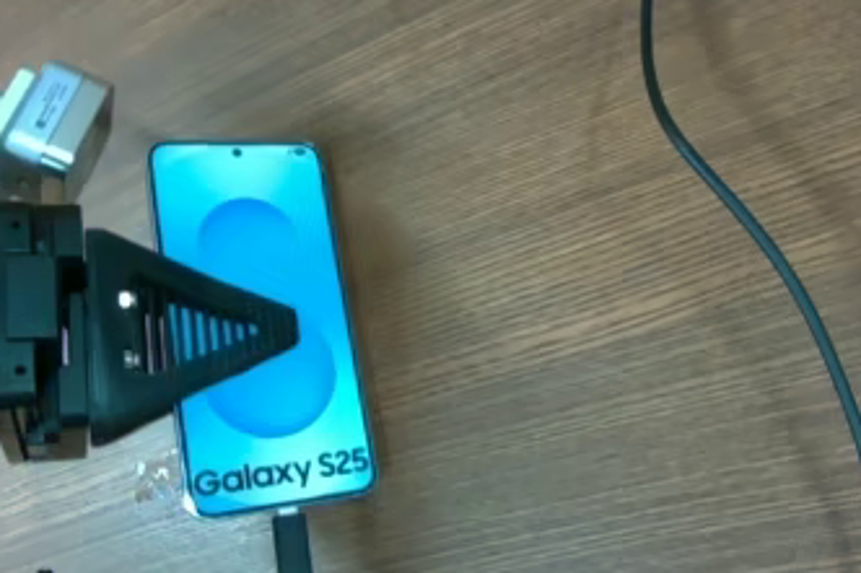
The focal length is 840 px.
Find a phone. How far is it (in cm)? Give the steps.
Location: (276, 426)
Edges: (244, 143), (282, 506)
Apparent span = sqrt((282 - 244)^2 + (506 - 143)^2) = 365 px
Physical span: about 14.1 cm
Depth = focal length * physical span / apparent span = 840 * 14.1 / 365 = 32.4 cm
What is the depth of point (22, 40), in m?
0.443
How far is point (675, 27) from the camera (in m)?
0.305
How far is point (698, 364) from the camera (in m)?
0.284
